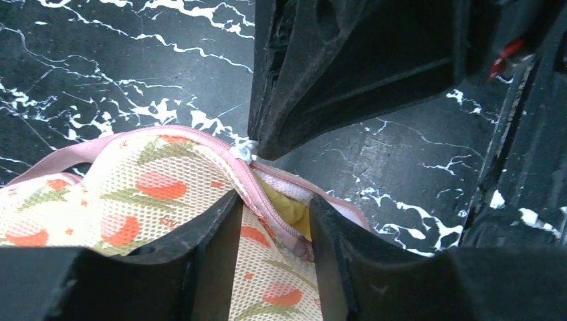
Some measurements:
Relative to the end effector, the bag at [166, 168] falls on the left.
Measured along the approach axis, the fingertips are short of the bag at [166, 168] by 0.008 m.
